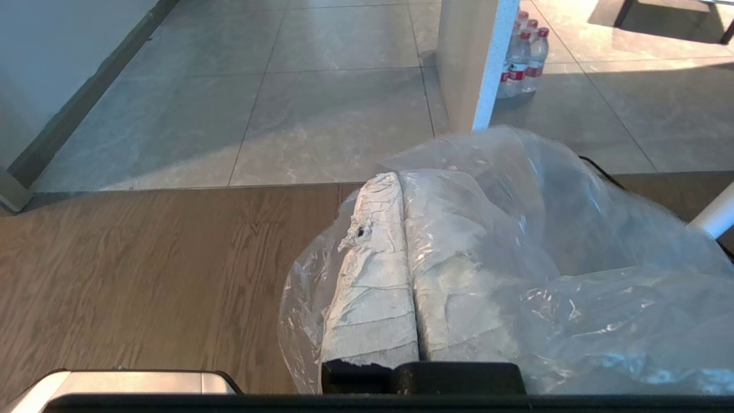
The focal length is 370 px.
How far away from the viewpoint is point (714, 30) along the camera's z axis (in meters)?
1.55

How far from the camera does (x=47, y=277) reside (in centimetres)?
86.7

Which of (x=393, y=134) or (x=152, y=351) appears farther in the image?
(x=393, y=134)

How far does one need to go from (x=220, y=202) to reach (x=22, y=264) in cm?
48.2

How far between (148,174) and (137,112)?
0.36m

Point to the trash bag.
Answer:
(573, 275)

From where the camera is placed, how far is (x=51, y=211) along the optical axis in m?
1.00

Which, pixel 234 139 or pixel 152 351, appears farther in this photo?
pixel 234 139

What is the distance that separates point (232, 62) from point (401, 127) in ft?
2.62

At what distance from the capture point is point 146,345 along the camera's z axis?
759mm

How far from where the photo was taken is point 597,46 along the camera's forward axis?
1489mm

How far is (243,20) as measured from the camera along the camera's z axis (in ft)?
5.75

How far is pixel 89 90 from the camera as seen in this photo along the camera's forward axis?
1308 millimetres

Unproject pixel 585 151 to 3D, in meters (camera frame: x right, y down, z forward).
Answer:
(0.650, -0.170, 1.083)

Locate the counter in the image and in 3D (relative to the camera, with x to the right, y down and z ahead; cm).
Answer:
[468, 57], at (25.8, -38.6, 93.4)

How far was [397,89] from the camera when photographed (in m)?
1.32

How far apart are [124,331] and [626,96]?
1637 millimetres

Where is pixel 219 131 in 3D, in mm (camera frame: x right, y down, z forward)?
(-483, -253, 1205)

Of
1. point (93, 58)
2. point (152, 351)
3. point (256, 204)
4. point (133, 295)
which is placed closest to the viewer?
point (152, 351)
